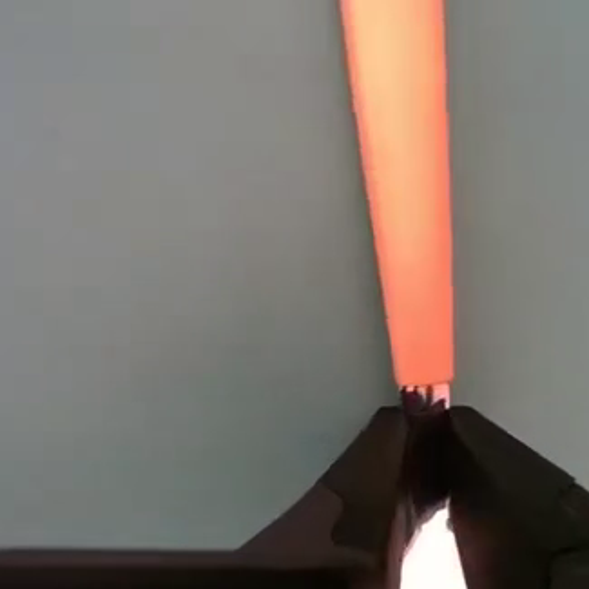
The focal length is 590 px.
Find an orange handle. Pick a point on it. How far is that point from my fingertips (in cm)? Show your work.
Where the fingertips would meet: pixel (421, 431), depth ≈ 11.0 cm
Orange handle: pixel (392, 24), depth ≈ 8.0 cm
Ahead = object depth − fingertip depth = 8.0 − 11.0 = -3.0 cm
Right of the fingertips ≈ -0.7 cm
Down from the fingertips ≈ -6.1 cm
Distance = √(ahead² + right² + down²) = √((-3.0)² + (-0.7)² + (-6.1)²) = 6.8 cm
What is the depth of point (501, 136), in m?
0.106
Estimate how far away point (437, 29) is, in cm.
8.3
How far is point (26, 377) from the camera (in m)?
0.089
